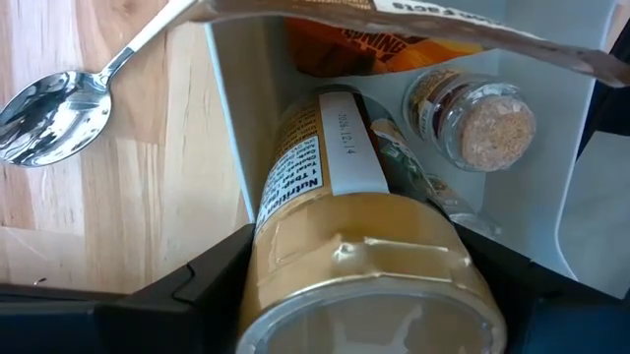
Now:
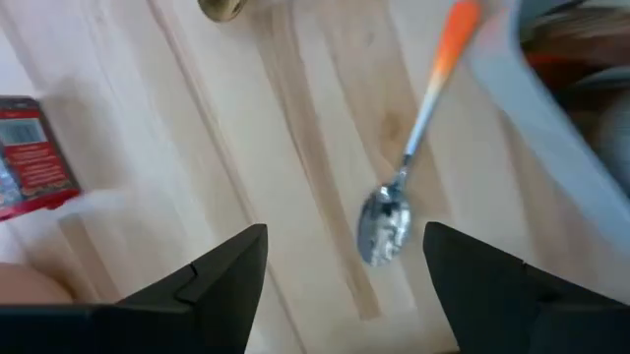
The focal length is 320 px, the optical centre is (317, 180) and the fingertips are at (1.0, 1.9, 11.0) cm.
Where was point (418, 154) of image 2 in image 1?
[144, 56]
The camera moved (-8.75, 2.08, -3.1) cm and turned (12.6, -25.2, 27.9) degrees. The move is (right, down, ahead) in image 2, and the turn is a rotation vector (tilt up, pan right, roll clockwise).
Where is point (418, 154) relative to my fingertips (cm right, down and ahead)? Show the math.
Match in image 1: (144, 56)
Lens distortion: small
Without the rotation = (144, 56) rotated by (-12.6, 25.2, -27.9) degrees = (283, 189)
Shift in x = 283 - 418 = -135 px
Pixels from centre = 283 - 317 = -34 px
Depth = (focal length * move right - pixels from centre * move ahead) / shift = (320 * (-8.75) - (-34) * (-3.1)) / (-135) = (-2800 - 105.4) / (-135) = -2905.4 / (-135) = 21.5 cm
Right of the camera = (x - centre x) * depth / focal length = (418 - 317) * 21.5 / 320 = 6.8 cm
Down from the camera = (y - centre y) * depth / focal length = (154 - 180) * 21.5 / 320 = -1.7 cm
From the fingertips = (right, down, depth) - fingertips = (6.8, -1.7, 21.5) - (1.0, 1.9, 11.0) = (5.8, -3.6, 10.5) cm
If I closed now, would that point be between the fingertips? no
